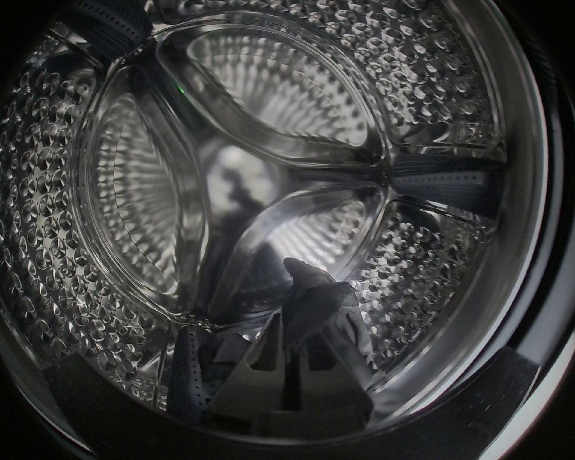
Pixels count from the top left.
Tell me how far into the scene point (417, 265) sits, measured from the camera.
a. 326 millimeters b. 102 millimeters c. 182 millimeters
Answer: c
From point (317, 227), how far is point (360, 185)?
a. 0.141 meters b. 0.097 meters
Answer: b
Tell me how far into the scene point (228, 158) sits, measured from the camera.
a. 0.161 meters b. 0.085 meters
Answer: a
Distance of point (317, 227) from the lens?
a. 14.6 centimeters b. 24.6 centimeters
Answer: b
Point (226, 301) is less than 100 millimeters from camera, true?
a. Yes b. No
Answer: b
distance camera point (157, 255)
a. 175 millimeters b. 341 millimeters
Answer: a
